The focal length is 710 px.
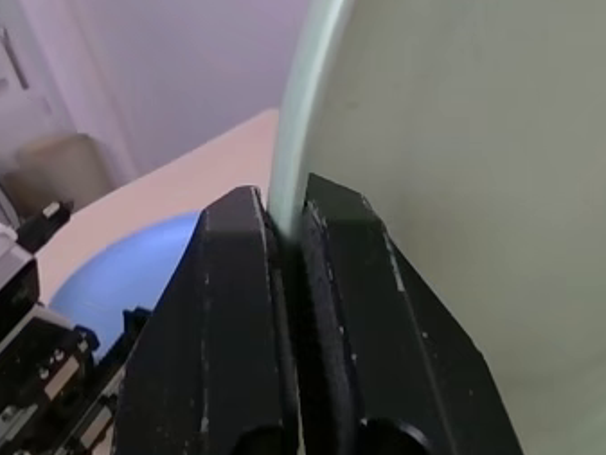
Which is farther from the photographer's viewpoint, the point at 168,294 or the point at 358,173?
the point at 358,173

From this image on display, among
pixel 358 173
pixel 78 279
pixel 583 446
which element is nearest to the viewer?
pixel 358 173

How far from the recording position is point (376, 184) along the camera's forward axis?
0.358ft

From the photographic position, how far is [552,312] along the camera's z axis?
147 mm

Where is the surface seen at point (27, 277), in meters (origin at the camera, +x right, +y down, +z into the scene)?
(-0.112, 0.021, 0.282)

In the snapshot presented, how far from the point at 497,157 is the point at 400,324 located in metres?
0.061

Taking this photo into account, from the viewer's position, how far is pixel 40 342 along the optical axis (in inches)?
11.94

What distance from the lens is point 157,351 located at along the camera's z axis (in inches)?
2.58

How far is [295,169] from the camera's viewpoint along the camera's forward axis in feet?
0.273

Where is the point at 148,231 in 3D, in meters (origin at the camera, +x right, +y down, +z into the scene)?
(-0.134, 0.003, 0.606)

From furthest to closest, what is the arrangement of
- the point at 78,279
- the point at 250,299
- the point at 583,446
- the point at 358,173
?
the point at 78,279
the point at 583,446
the point at 358,173
the point at 250,299

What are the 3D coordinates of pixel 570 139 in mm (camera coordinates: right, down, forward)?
(47, -16, 130)

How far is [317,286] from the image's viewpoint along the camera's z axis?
7.6 cm

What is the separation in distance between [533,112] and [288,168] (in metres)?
0.058

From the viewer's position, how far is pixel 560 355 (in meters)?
0.153

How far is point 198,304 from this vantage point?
0.227 feet

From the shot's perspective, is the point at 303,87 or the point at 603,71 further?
the point at 603,71

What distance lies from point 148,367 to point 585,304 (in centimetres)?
11.3

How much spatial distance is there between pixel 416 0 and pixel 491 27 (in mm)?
16

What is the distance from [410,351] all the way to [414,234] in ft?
0.167

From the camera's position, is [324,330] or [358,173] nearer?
[324,330]

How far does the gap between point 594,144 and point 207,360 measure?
0.097 metres

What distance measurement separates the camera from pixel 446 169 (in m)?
0.118
